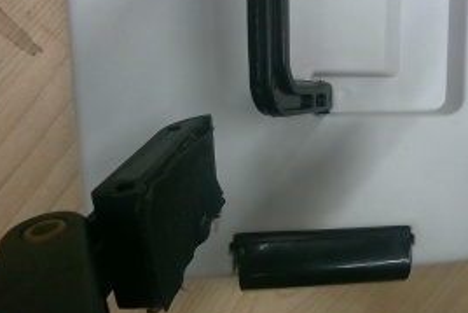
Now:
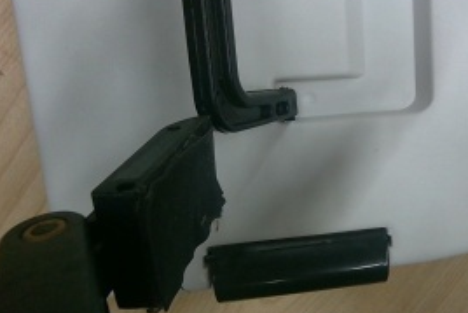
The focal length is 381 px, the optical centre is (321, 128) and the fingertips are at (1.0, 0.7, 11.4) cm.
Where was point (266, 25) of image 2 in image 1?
[309, 19]
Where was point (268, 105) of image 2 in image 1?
[309, 95]
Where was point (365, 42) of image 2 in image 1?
[402, 43]
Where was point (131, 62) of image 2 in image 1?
[177, 46]
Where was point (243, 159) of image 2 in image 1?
[279, 148]
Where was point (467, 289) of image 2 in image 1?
out of view
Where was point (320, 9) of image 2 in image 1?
[361, 8]
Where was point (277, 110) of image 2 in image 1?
[317, 101]
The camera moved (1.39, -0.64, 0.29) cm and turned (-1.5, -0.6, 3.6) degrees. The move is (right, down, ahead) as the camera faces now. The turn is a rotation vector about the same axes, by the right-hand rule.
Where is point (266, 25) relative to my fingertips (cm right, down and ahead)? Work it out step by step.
In image 1: (309, 19)
Lens distortion: small
Corrected for the turn = (309, 19) rotated by (1.5, 0.6, -3.6) degrees = (306, 9)
Shift in x = 306 - 266 = 40 px
Pixels from centre = 306 - 321 = -15 px
Depth = (focal length × move right - pixels from centre × move ahead) / shift = (381 × 1.39 - (-15) × 0.29) / 40 = (529.59 - (-4.35)) / 40 = 533.94 / 40 = 13.3 cm
Right of the camera = (x - centre x) × depth / focal length = (266 - 321) × 13.3 / 381 = -1.9 cm
Down from the camera = (y - centre y) × depth / focal length = (25 - 128) × 13.3 / 381 = -3.6 cm
Offset = (right, down, depth) - fingertips = (-1.9, -3.6, 13.3) - (1.0, 0.7, 11.4) = (-2.9, -4.3, 1.9) cm
Would closing now pinch that exact spot? no
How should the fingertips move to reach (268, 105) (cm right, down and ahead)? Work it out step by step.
In image 1: (309, 95)
Lens distortion: small
Corrected for the turn = (309, 95) rotated by (1.5, 0.6, -3.6) degrees = (311, 86)
Shift in x = 311 - 268 = 43 px
Pixels from centre = 311 - 321 = -10 px
Depth = (focal length × move right - pixels from centre × move ahead) / shift = (381 × 1.39 - (-10) × 0.29) / 43 = (529.59 - (-2.9)) / 43 = 532.49 / 43 = 12.4 cm
Right of the camera = (x - centre x) × depth / focal length = (268 - 321) × 12.4 / 381 = -1.7 cm
Down from the camera = (y - centre y) × depth / focal length = (105 - 128) × 12.4 / 381 = -0.7 cm
Offset = (right, down, depth) - fingertips = (-1.7, -0.7, 12.4) - (1.0, 0.7, 11.4) = (-2.7, -1.4, 1.0) cm
Would closing now pinch that exact spot? maybe
